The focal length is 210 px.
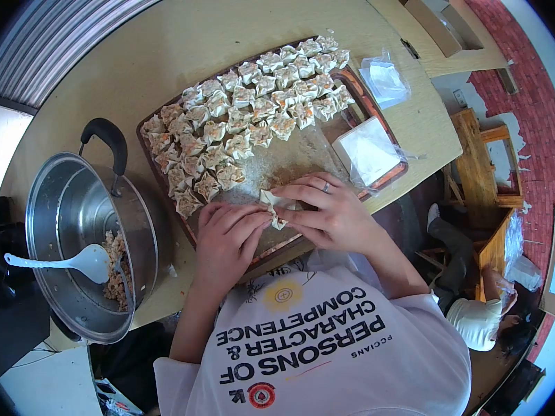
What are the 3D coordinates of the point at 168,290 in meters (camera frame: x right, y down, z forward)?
(-0.188, 0.142, 0.313)

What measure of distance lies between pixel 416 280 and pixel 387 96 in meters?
0.34

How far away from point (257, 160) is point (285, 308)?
0.20m

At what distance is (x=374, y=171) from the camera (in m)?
0.28

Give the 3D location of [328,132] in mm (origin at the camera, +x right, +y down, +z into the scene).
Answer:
(78, -117, 307)

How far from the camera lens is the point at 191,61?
0.979 ft

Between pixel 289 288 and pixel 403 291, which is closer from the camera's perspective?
pixel 289 288

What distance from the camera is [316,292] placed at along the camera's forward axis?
24.5 centimetres

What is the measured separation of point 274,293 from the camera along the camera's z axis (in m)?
0.26

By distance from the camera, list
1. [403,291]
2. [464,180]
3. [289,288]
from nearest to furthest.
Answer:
[289,288] < [403,291] < [464,180]

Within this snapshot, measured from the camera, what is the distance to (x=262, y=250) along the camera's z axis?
0.31 meters

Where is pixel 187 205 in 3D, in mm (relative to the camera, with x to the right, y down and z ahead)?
(-125, -3, 277)

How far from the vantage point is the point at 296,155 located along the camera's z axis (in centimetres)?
30.5

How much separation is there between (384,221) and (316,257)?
49.82 inches

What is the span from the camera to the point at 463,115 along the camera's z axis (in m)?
0.91

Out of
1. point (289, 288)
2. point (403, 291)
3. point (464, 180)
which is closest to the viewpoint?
point (289, 288)

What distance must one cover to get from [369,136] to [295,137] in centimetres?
10.9

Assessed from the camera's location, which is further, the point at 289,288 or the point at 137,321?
the point at 137,321

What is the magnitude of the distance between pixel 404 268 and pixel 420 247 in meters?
1.49

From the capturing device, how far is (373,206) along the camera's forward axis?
1.092ft

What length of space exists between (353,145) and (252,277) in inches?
10.02

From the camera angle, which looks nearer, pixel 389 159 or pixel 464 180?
pixel 389 159

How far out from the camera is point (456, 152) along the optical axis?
1.125 ft
